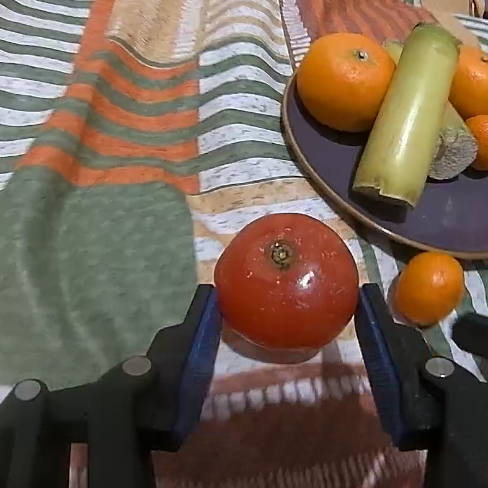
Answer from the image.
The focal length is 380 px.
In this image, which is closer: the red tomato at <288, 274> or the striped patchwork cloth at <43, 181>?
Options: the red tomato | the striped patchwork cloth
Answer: the red tomato
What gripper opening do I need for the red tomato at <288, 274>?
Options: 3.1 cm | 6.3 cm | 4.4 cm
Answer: 4.4 cm
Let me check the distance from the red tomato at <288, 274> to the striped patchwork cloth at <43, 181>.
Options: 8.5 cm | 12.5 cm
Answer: 12.5 cm
